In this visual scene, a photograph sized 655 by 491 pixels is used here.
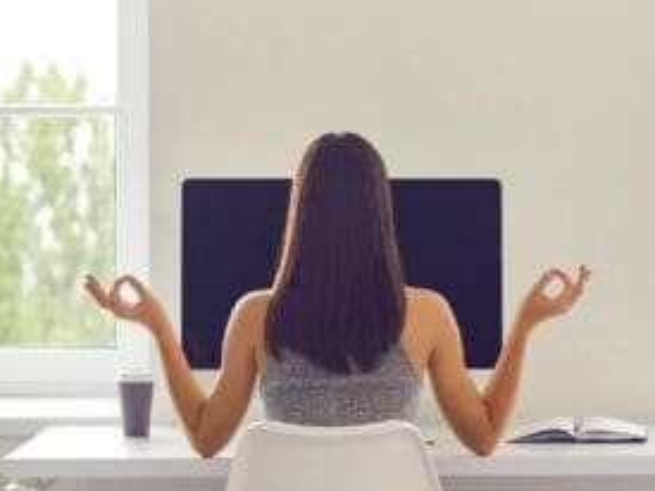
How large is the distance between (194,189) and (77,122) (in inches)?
28.3

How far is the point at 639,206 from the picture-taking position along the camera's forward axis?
10.9ft

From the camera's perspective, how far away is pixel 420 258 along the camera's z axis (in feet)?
9.96

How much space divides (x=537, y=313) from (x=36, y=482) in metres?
0.94

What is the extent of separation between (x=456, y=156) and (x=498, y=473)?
785 millimetres

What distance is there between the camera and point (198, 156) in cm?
332

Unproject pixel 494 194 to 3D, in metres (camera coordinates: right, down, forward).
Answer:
(0.31, -0.10, 3.03)

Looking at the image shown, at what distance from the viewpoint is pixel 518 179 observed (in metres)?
3.32

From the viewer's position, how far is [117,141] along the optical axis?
3.65 meters

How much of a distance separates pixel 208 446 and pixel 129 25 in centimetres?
121

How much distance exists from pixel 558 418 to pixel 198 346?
0.71 meters

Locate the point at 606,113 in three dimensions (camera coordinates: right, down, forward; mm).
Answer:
(571, -270, 3320)

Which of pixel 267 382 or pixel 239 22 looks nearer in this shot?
pixel 267 382

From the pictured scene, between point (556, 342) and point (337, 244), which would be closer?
point (337, 244)

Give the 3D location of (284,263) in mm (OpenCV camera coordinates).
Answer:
(-71, 30, 2670)

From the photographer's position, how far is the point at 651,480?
329 cm

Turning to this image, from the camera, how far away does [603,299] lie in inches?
131

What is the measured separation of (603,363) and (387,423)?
100 centimetres

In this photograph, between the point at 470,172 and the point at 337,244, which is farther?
the point at 470,172

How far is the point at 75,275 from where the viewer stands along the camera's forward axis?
365cm

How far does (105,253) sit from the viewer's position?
3.66 m
